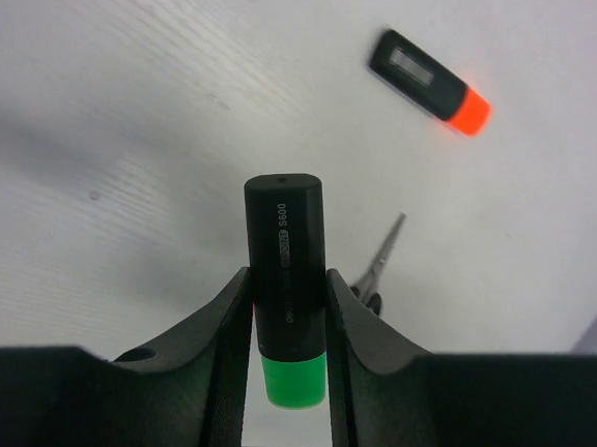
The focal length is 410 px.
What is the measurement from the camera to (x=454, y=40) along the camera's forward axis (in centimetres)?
25.9

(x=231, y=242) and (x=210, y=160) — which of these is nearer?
(x=210, y=160)

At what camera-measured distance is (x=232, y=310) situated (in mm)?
109

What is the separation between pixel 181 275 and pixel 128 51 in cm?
11.8

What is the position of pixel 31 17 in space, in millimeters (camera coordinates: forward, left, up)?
(154, 100, 78)

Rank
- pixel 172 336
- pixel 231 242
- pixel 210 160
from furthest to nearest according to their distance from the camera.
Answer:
pixel 231 242 → pixel 210 160 → pixel 172 336

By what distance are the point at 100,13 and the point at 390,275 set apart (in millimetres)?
256

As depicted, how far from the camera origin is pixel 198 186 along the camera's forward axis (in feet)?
0.70

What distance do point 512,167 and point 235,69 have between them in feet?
0.87

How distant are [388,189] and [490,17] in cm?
13.2

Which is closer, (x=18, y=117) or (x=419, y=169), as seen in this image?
(x=18, y=117)

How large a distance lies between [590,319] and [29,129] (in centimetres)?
75.9

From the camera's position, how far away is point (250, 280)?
5.81 inches

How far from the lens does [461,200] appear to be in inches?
13.03

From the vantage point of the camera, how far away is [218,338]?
9.1cm

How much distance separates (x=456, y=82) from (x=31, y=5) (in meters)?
0.22

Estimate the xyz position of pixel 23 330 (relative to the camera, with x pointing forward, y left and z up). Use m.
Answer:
(0.199, 0.136, -0.053)

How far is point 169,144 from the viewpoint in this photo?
0.20 metres

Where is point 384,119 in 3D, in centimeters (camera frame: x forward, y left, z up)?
(25.7, -5.4, 6.6)

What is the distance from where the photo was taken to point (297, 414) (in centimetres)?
33.8

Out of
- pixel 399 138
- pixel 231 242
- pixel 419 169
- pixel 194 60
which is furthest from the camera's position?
pixel 419 169

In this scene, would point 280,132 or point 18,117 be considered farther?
point 280,132

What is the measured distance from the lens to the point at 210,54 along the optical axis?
7.49 inches
